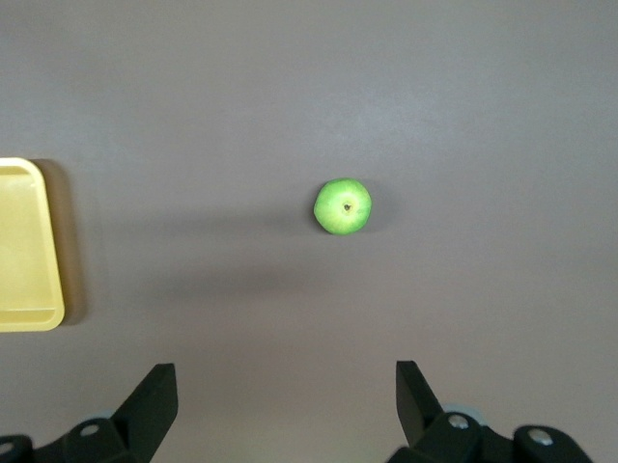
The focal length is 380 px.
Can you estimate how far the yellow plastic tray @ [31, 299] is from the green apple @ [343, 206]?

20.5 in.

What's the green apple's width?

2.9 in.

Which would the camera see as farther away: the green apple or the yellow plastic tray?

The yellow plastic tray.

